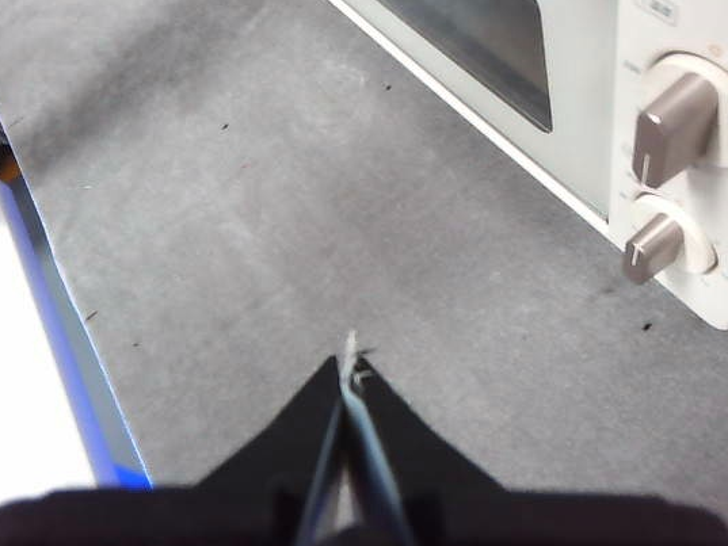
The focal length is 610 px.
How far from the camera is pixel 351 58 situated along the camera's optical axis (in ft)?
1.385

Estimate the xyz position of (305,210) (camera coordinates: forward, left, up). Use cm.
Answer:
(38.4, 3.7, 4.0)

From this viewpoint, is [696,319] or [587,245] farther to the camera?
[587,245]

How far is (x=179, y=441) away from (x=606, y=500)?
0.326m

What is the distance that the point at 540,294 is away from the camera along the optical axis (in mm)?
318

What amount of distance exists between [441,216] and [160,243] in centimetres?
19.2

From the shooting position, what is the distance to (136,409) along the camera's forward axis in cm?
36.6

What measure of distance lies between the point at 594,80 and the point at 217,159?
286 mm

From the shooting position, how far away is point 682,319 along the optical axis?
0.961 ft

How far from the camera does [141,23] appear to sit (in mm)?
512

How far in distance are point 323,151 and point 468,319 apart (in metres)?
0.152

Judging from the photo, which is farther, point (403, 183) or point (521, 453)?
point (403, 183)

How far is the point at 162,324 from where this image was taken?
15.12 inches

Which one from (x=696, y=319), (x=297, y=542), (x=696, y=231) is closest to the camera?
(x=297, y=542)

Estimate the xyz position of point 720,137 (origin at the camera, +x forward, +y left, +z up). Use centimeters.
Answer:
(16.0, -9.2, 3.5)

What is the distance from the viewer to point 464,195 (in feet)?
1.161

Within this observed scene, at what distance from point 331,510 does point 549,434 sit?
0.207 metres

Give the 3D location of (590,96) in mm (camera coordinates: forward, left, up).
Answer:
(211, -78, 61)

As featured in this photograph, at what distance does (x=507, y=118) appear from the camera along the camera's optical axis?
294 mm

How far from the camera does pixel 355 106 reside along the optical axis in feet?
1.328

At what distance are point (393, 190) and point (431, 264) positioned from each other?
0.057m

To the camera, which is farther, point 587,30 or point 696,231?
point 696,231

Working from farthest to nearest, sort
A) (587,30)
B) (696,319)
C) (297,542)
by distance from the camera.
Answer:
1. (696,319)
2. (587,30)
3. (297,542)
